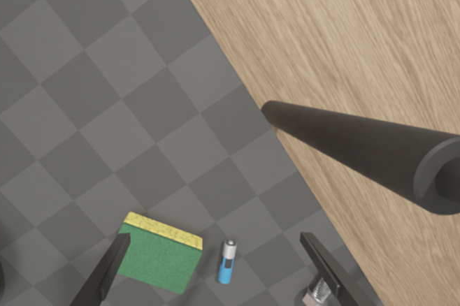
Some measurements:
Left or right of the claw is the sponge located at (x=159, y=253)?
left
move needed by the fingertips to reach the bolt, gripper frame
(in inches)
Approximately 5.0 in right, 6.0 in down and 3.9 in forward.
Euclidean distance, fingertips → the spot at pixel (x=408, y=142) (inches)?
Roughly 10.4 in.
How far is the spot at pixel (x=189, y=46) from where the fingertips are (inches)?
It measures 6.9 in.
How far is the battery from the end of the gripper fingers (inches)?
Roughly 5.8 in.
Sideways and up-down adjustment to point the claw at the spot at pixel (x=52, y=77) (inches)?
Roughly 6.2 in left and 3.9 in up.
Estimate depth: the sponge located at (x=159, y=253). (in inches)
9.8 in or so.
